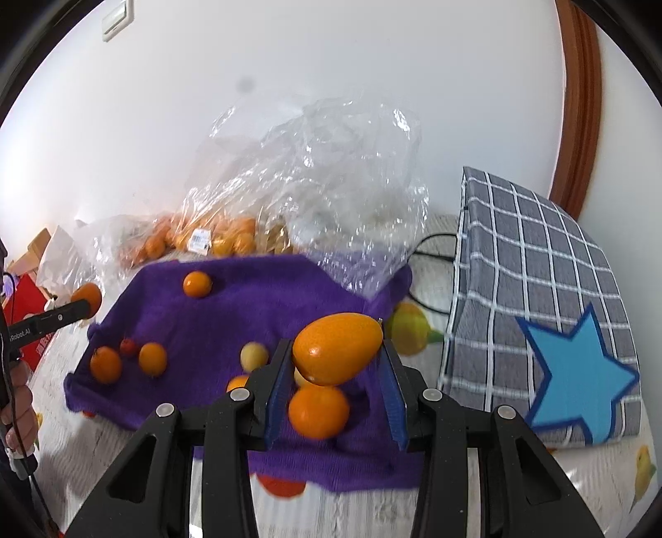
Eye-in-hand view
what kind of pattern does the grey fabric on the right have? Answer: it has a checked pattern made of white lines crossing over grey.
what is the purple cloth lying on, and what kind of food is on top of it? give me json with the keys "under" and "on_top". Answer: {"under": "table covered with a light patterned tablecloth", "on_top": "fruit"}
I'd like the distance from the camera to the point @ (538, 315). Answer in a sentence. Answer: Its depth is about 18.6 cm.
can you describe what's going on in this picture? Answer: a black two-fingered gripper is reaching over a table where several orange and yellowish fruits sit on a purple cloth. behind them are clear plastic bags with more orange items inside, and on the right there's a grey checked fabric item with a blue star on it. a second black gripper and part of someone's hand show at the left edge.
